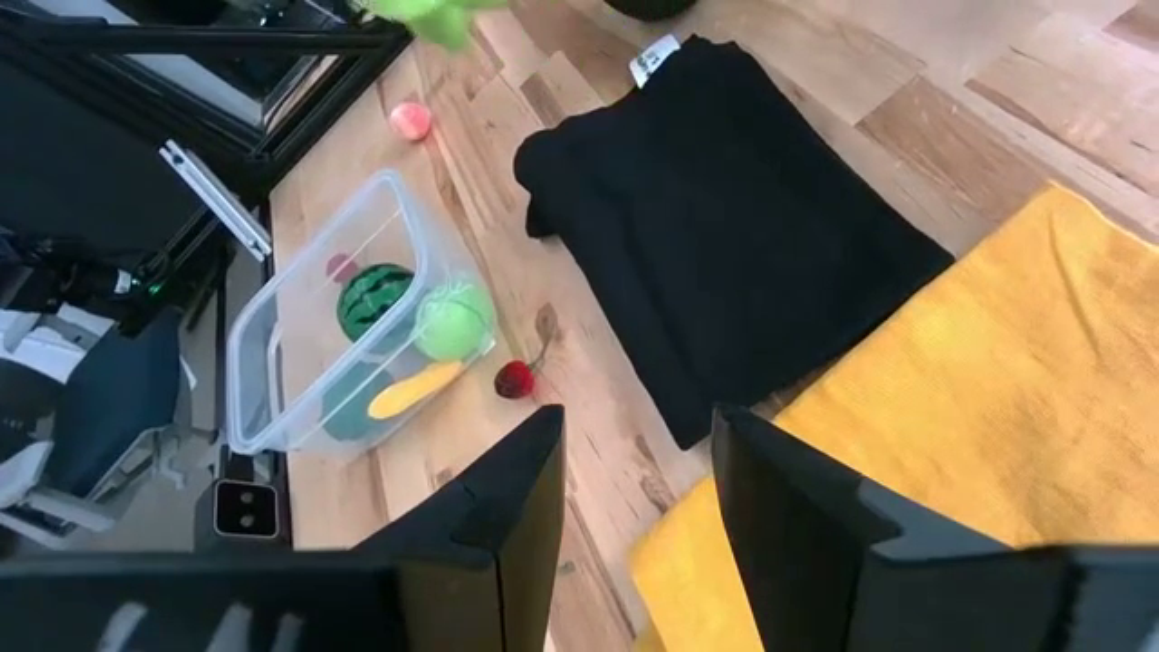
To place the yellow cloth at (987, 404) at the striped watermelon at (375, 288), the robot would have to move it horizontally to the left in the image.
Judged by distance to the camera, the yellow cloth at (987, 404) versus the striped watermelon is closer.
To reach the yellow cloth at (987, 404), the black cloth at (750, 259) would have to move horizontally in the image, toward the right.
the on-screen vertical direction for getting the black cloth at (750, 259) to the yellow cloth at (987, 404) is down
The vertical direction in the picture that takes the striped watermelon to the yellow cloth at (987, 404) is down.
